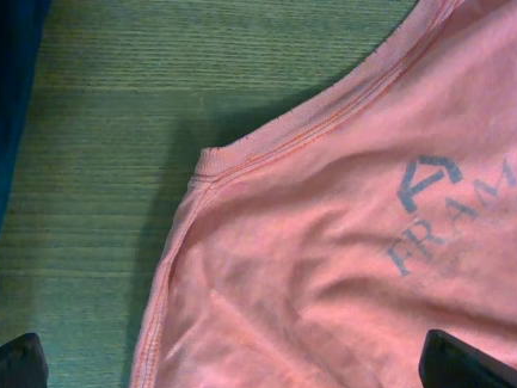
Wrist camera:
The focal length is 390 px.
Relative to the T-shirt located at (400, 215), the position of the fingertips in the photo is lower.
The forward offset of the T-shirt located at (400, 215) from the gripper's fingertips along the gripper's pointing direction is 5in.
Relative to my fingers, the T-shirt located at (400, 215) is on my right.
